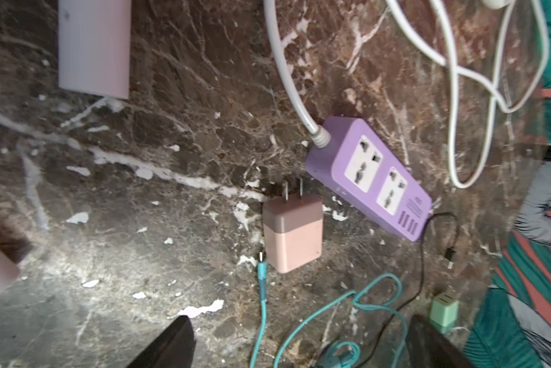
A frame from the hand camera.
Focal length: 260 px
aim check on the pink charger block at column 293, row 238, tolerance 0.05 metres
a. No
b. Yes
b

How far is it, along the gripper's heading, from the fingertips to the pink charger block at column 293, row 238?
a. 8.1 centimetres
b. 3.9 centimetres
a

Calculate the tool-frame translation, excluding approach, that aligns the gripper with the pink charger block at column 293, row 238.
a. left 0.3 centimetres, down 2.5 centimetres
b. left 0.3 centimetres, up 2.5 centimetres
a

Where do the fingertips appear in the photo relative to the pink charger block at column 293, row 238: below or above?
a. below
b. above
a

